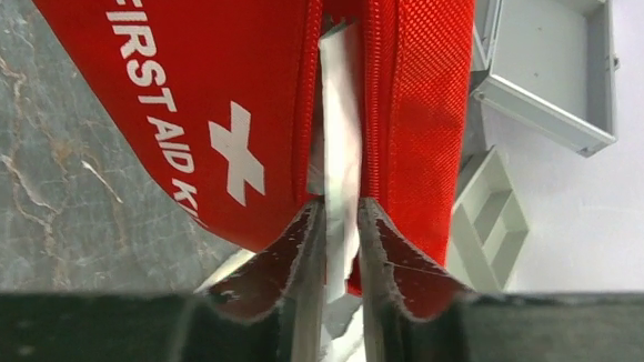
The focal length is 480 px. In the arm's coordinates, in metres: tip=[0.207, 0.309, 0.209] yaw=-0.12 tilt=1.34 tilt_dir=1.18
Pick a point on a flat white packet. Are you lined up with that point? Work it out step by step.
Flat white packet: pixel (339, 129)
Going straight down, the gripper lands at: (250, 224)
Error right in the image ≈ -0.021 m, after correcting for the viewing angle (in raw pixels, the point is right of the landing spot)
Error up in the image ≈ 0.015 m
Image right, in the arm's axes = (cos(yaw), sin(yaw)) = (cos(-0.12), sin(-0.12)) = (0.993, -0.120)
Image up, in the arm's axes = (-sin(yaw), cos(yaw)) = (0.120, 0.993)
Move = error right * image right + error up * image up = -0.021 * (0.993, -0.120) + 0.015 * (0.120, 0.993) = (-0.019, 0.017) m
Goal = tip + move = (0.207, 0.309) + (-0.019, 0.017) = (0.188, 0.326) m
Distance to move = sqrt((-0.019)^2 + 0.017^2) = 0.025 m
Lined up (within 0.02 m)? 0.025 >= 0.02, so no
